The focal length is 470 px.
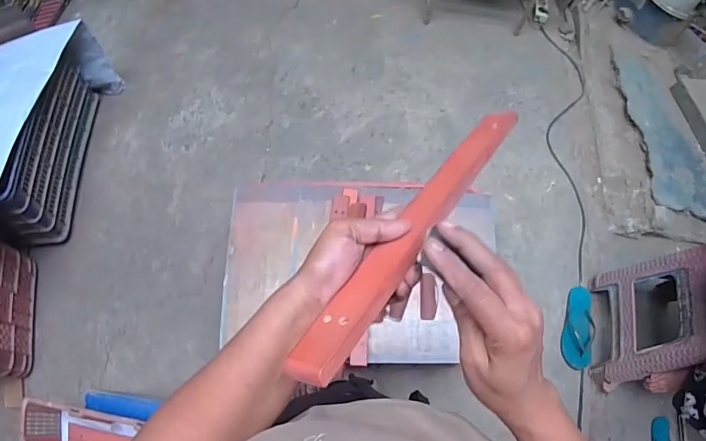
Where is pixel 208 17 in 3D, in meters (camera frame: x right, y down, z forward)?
(-0.592, -0.827, 1.677)

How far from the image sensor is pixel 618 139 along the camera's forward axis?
149.9 cm

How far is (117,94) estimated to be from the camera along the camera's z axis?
5.045 feet

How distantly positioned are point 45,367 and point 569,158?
186.5 cm

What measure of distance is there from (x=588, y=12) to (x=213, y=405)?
6.570 feet

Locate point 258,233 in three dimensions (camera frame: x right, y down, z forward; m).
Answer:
(-0.204, 0.023, 0.991)

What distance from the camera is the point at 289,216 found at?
1009mm

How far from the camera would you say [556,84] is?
159.4 cm

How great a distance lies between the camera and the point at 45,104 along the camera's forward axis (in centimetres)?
113.5

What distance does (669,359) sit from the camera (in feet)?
3.072

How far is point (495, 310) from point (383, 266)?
8.7 cm

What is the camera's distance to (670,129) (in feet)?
4.879

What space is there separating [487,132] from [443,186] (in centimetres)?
10.3

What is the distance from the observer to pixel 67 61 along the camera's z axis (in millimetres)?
1245

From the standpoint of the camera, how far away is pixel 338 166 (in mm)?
1421

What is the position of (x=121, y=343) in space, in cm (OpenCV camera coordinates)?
(-70.8, 33.8, 124.0)

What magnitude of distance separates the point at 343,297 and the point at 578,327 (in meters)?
1.193
